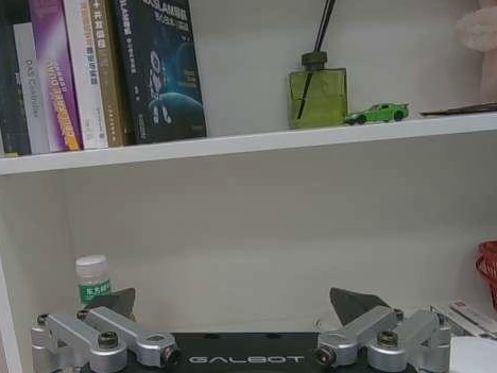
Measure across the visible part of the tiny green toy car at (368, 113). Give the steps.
Physical size ≈ 7.8 cm
Opposite edges: (347, 115), (408, 111)
Size in the image = √((408 - 347)² + (115 - 111)²) = 61 px
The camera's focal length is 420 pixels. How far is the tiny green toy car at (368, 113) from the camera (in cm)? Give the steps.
Distance = focal length × physical size / size in the image = 420 × 7.8 / 61 = 53.7 cm
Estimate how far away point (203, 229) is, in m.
0.739
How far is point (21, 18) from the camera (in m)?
0.554
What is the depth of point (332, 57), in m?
0.691
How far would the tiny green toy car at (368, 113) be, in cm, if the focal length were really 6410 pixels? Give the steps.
Distance = focal length × physical size / size in the image = 6410 × 7.8 / 61 = 819.6 cm
